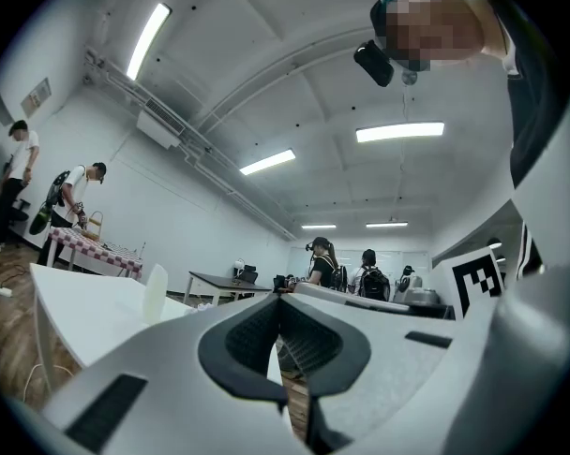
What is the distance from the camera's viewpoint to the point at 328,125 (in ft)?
7.352

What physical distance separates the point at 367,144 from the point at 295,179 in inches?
81.33

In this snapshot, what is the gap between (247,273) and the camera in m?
3.473

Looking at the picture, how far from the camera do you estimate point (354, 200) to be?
14.527 feet

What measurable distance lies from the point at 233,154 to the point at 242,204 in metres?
1.372

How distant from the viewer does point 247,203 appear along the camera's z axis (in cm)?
387.5

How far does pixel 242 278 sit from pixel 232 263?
2.181 feet

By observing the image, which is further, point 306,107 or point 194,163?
point 194,163

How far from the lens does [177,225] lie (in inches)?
104.23

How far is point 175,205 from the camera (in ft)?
8.521

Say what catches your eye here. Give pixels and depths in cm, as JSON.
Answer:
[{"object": "vase", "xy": [155, 294], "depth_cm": 32.7}]

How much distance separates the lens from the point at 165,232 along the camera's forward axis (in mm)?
2420

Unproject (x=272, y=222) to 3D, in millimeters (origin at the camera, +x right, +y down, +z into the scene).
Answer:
(-422, -174, 4670)

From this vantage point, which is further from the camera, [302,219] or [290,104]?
[302,219]

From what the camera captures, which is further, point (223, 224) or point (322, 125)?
point (223, 224)

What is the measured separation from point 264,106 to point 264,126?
45.1 cm

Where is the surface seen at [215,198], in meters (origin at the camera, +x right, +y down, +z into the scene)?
(-1.844, -0.759, 3.445)

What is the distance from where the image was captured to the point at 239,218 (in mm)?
4142
